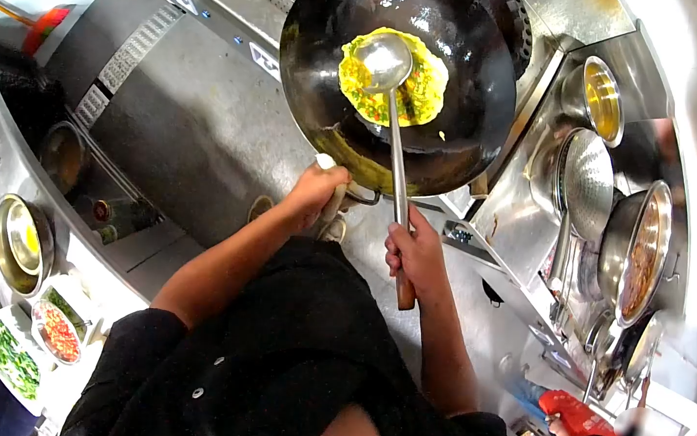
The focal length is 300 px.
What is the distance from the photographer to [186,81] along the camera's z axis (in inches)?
48.89

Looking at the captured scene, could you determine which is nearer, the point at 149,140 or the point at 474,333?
the point at 149,140

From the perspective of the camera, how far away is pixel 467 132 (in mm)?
595

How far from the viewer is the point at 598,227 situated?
2.130 feet

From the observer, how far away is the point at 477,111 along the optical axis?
578 millimetres

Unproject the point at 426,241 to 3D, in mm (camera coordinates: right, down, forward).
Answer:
(107, 32, 403)

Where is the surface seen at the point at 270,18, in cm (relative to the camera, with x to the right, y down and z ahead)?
(-18.5, -47.8, 58.8)

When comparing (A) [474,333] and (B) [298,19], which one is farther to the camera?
(A) [474,333]

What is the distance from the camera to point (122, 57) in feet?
3.579

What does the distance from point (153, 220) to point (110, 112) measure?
0.716 m

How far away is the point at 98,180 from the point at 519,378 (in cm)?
297.3

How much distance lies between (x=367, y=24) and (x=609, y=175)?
806 millimetres

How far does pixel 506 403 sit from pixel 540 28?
2.642 meters

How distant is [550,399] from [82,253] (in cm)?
255.8

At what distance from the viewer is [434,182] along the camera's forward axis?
570mm

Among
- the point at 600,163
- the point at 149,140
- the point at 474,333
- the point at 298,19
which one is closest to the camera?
the point at 298,19

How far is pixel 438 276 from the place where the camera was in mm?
390

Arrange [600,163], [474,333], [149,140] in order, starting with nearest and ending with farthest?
[600,163]
[149,140]
[474,333]

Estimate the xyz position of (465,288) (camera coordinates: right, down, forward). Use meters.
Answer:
(0.699, 0.426, 1.672)

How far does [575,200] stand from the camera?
0.675 metres

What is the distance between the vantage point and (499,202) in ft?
2.419

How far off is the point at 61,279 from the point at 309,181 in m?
0.737

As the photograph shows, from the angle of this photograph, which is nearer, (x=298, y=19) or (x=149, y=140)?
(x=298, y=19)
